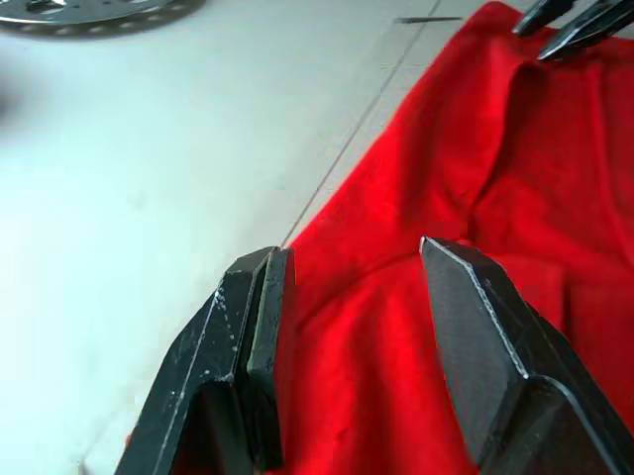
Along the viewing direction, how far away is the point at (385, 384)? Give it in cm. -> 13.3 centimeters
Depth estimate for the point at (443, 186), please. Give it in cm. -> 20.2 centimeters
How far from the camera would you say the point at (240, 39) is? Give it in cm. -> 28.5 centimeters
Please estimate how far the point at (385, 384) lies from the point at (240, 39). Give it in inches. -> 10.3 inches
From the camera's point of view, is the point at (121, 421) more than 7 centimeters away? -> yep
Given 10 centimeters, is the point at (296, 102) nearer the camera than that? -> nope
